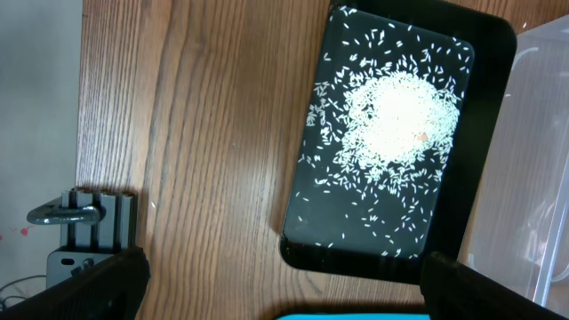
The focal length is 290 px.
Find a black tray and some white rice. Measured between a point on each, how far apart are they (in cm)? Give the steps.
Black tray: pixel (356, 249), depth ≈ 32.1 cm
White rice: pixel (401, 116), depth ≈ 30.6 cm
Difference in the image plane ≈ 15.2 cm
Depth difference = 32.1 - 30.6 = 1.5 cm
Total distance = √(difference in the image plane² + depth difference²) = √(15.2² + 1.5²) = 15.3 cm
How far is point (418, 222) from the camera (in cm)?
32.6
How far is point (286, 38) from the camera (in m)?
0.284
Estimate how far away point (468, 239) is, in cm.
33.8
